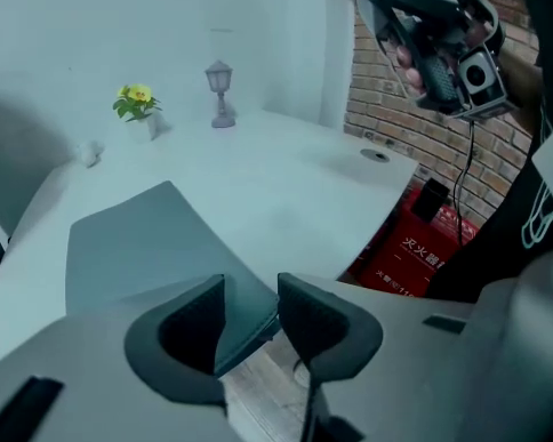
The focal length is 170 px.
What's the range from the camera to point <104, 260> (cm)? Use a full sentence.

The camera sees point <104, 260> at a depth of 11.1cm.

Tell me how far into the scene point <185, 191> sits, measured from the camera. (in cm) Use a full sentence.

Point <185, 191> has a depth from the camera of 20.8cm.

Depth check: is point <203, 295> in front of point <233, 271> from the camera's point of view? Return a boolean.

True

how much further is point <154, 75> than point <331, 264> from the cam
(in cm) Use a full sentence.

Relative to point <331, 264>, point <154, 75> is further back by 14.5cm.

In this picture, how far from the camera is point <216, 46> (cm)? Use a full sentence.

Point <216, 46> sits 35.0cm from the camera.

